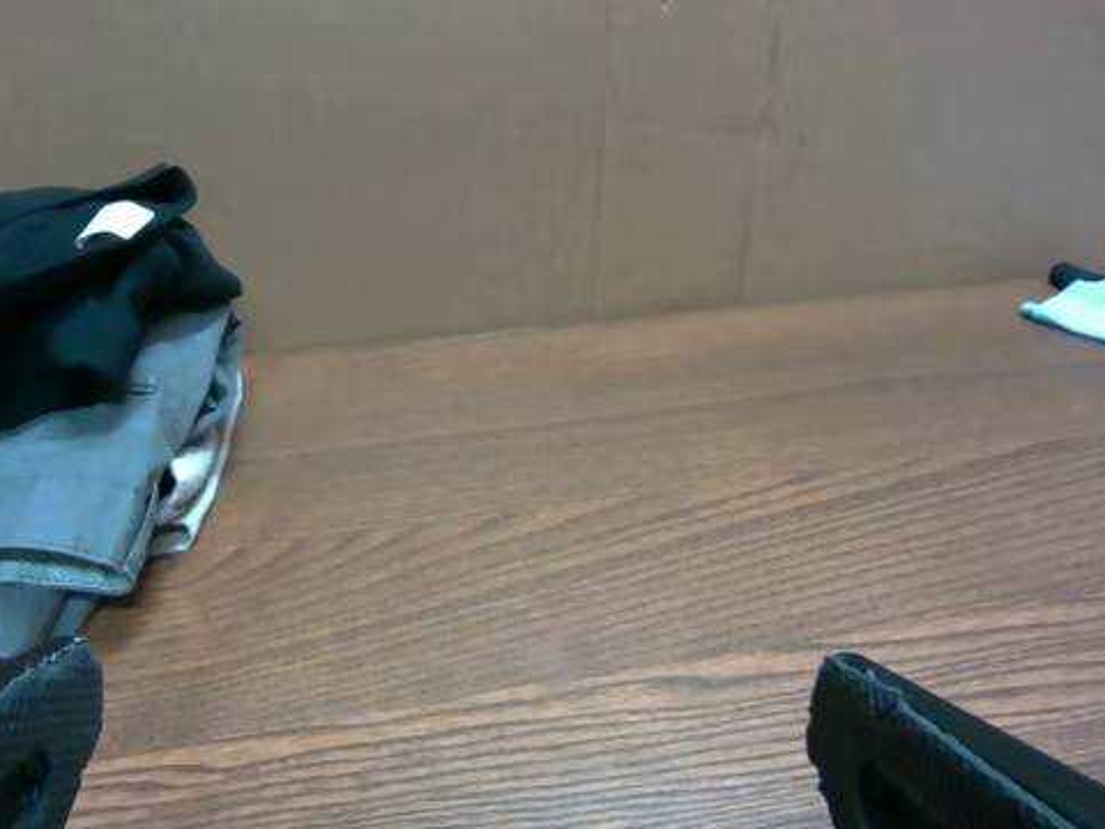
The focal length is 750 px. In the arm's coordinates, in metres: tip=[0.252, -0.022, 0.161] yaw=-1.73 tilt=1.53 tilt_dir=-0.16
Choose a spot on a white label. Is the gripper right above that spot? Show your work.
White label: at (123, 217)
Spot straight below the gripper: below the picture
Error right in the picture ≈ -0.165 m
Error up in the picture ≈ 0.300 m
Picture right, in the arm's axes = (cos(yaw), sin(yaw)) = (cos(-1.73), sin(-1.73)) = (-0.159, -0.987)
Picture up, in the arm's axes = (-sin(yaw), cos(yaw)) = (0.987, -0.159)
Move = error right * picture right + error up * picture up = -0.165 * (-0.159, -0.987) + 0.300 * (0.987, -0.159) = (0.322, 0.115) m
Goal = tip + move = (0.252, -0.022) + (0.322, 0.115) = (0.574, 0.093) m
Distance to move = sqrt(0.322^2 + 0.115^2) = 0.342 m
Lined up (within 0.02 m)? 0.342 >= 0.02, so no
